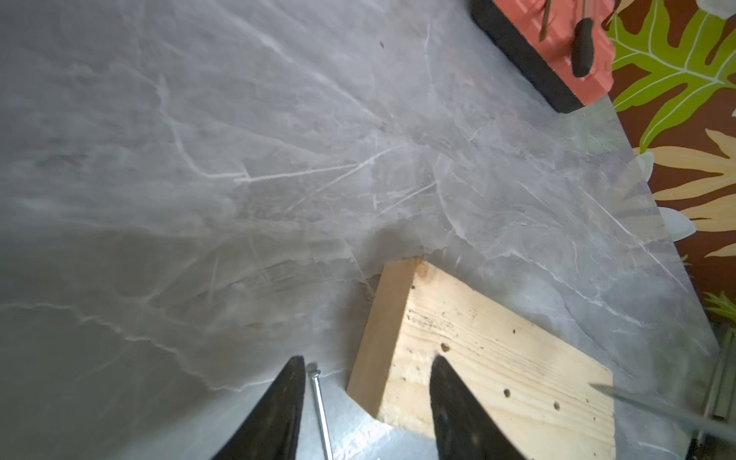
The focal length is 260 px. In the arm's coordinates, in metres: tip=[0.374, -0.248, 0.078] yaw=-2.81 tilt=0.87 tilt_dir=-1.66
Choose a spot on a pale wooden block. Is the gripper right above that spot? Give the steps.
Pale wooden block: pixel (430, 317)
Spot straight below the gripper: (318, 352)
Error right in the image ≈ 0.051 m
Error up in the image ≈ 0.017 m
Image right, in the arm's axes = (cos(yaw), sin(yaw)) = (cos(-2.81), sin(-2.81)) = (-0.946, -0.326)
Image up, in the arm's axes = (-sin(yaw), cos(yaw)) = (0.326, -0.946)
Move = error right × image right + error up × image up = 0.051 × (-0.946, -0.326) + 0.017 × (0.326, -0.946) = (-0.043, -0.033) m
New position = tip + move = (0.374, -0.248) + (-0.043, -0.033) = (0.331, -0.281) m
Distance to move = √((-0.043)² + (-0.033)²) = 0.054 m
Lined up (within 0.02 m)? 0.054 ≥ 0.02, so no
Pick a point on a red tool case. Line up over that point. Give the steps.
Red tool case: pixel (510, 20)
Spot straight below the gripper: (318, 352)
Error right in the image ≈ 0.191 m
Error up in the image ≈ 0.312 m
Image right, in the arm's axes = (cos(yaw), sin(yaw)) = (cos(-2.81), sin(-2.81)) = (-0.946, -0.326)
Image up, in the arm's axes = (-sin(yaw), cos(yaw)) = (0.326, -0.946)
Move = error right × image right + error up × image up = 0.191 × (-0.946, -0.326) + 0.312 × (0.326, -0.946) = (-0.079, -0.357) m
New position = tip + move = (0.374, -0.248) + (-0.079, -0.357) = (0.295, -0.605) m
Distance to move = √((-0.079)² + (-0.357)²) = 0.366 m
Lined up before moving (within 0.02 m)? 0.366 ≥ 0.02, so no
